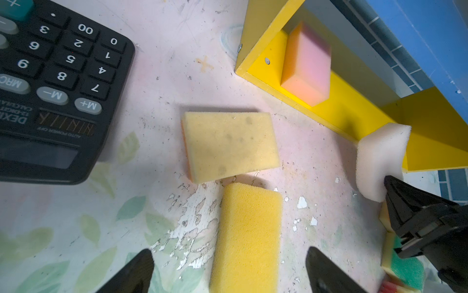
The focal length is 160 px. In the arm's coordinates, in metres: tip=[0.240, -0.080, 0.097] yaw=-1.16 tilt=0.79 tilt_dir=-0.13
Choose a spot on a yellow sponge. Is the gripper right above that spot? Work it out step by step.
Yellow sponge: pixel (249, 235)
Where the gripper would land: (186, 227)
Error right in the picture ≈ 0.061 m
Error up in the picture ≈ -0.008 m
Picture right, in the arm's axes = (cos(yaw), sin(yaw)) = (cos(-1.16), sin(-1.16)) = (0.399, -0.917)
Picture up, in the arm's axes = (-sin(yaw), cos(yaw)) = (0.917, 0.399)
Move = error right * picture right + error up * picture up = 0.061 * (0.399, -0.917) + (-0.008) * (0.917, 0.399) = (0.017, -0.059) m
New position = tip + move = (0.240, -0.080) + (0.017, -0.059) = (0.257, -0.139) m
Distance to move = sqrt(0.017^2 + (-0.059)^2) = 0.061 m
Lined up (within 0.02 m)? 0.061 >= 0.02, so no
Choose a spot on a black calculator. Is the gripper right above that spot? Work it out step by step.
Black calculator: pixel (50, 76)
Where the gripper would land: (186, 227)
Error right in the picture ≈ -0.112 m
Error up in the picture ≈ 0.115 m
Picture right, in the arm's axes = (cos(yaw), sin(yaw)) = (cos(-1.16), sin(-1.16)) = (0.399, -0.917)
Picture up, in the arm's axes = (-sin(yaw), cos(yaw)) = (0.917, 0.399)
Move = error right * picture right + error up * picture up = -0.112 * (0.399, -0.917) + 0.115 * (0.917, 0.399) = (0.061, 0.149) m
New position = tip + move = (0.240, -0.080) + (0.061, 0.149) = (0.301, 0.069) m
Distance to move = sqrt(0.061^2 + 0.149^2) = 0.161 m
Lined up (within 0.02 m)? 0.161 >= 0.02, so no
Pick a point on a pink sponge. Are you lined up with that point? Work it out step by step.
Pink sponge: pixel (306, 68)
Where the gripper would land: (186, 227)
Error right in the picture ≈ 0.149 m
Error up in the picture ≈ 0.195 m
Picture right, in the arm's axes = (cos(yaw), sin(yaw)) = (cos(-1.16), sin(-1.16)) = (0.399, -0.917)
Picture up, in the arm's axes = (-sin(yaw), cos(yaw)) = (0.917, 0.399)
Move = error right * picture right + error up * picture up = 0.149 * (0.399, -0.917) + 0.195 * (0.917, 0.399) = (0.238, -0.059) m
New position = tip + move = (0.240, -0.080) + (0.238, -0.059) = (0.478, -0.139) m
Distance to move = sqrt(0.238^2 + (-0.059)^2) = 0.245 m
Lined up (within 0.02 m)? 0.245 >= 0.02, so no
